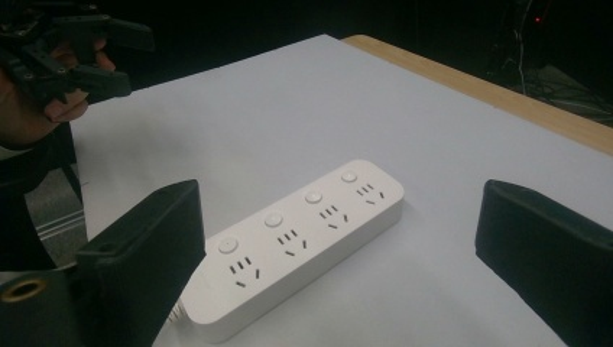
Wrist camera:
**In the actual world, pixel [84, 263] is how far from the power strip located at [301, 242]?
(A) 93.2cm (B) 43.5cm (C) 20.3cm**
(C) 20.3cm

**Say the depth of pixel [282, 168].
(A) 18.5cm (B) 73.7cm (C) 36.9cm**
(C) 36.9cm

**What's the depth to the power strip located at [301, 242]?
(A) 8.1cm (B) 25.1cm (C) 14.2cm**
(B) 25.1cm

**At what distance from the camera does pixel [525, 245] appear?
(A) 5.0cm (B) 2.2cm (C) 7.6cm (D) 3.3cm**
(C) 7.6cm

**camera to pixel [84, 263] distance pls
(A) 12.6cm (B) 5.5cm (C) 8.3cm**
(B) 5.5cm

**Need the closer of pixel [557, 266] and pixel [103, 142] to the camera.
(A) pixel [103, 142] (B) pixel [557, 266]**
(B) pixel [557, 266]

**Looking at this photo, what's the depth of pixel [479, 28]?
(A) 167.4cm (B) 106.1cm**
(A) 167.4cm

